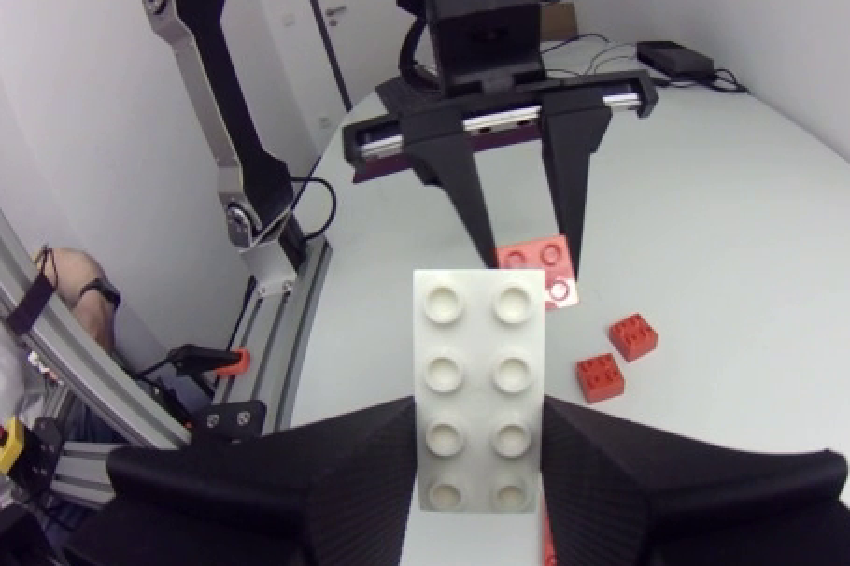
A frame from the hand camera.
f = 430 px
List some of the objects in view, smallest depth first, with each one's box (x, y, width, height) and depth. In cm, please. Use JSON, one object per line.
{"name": "black power adapter", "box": [637, 41, 78, 39], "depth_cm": 83.7}
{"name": "cardboard box", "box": [540, 2, 37, 39], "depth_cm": 191.1}

